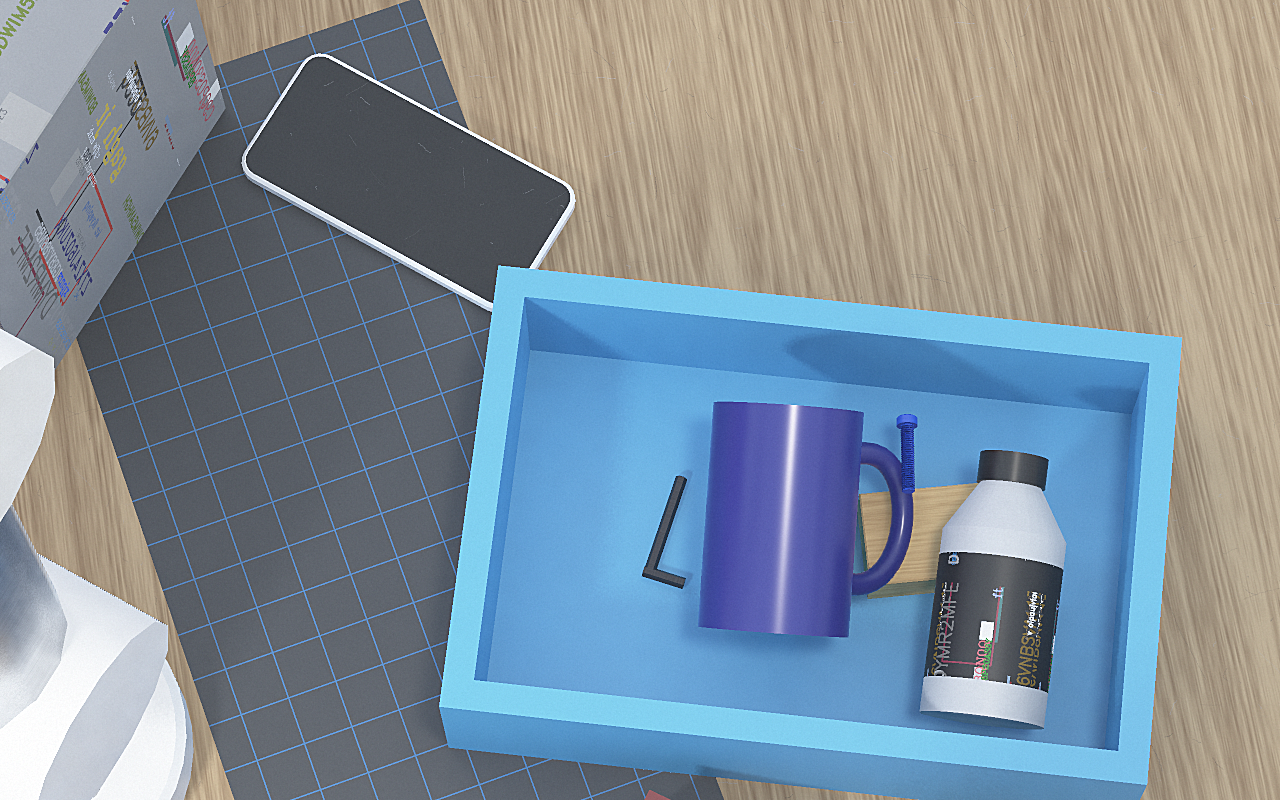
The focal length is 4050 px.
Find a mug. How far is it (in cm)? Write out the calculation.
Pixel: (791, 519)
Endpoints: (801, 634), (817, 407)
Apparent size = √((817 − 801)² + (634 − 407)²) = 228 px
Real size ≈ 9.6 cm
Distance = focal length × real size / apparent size = 4050 × 9.6 / 228 = 170.5 cm
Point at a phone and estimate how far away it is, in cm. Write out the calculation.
Pixel: (406, 179)
Endpoints: (273, 108), (544, 256)
Apparent size = √((544 − 273)² + (256 − 108)²) = 309 px
Real size ≈ 14.5 cm
Distance = focal length × real size / apparent size = 4050 × 14.5 / 309 = 190.0 cm
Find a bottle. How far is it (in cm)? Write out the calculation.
Pixel: (996, 600)
Endpoints: (981, 724), (1015, 452)
Apparent size = √((1015 − 981)² + (724 − 452)²) = 274 px
Real size ≈ 11.9 cm
Distance = focal length × real size / apparent size = 4050 × 11.9 / 274 = 175.9 cm
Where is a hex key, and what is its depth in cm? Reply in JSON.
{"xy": [662, 538], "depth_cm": 180.8}
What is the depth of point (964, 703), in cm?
172.2
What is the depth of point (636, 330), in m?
1.798
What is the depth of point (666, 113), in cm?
188.0
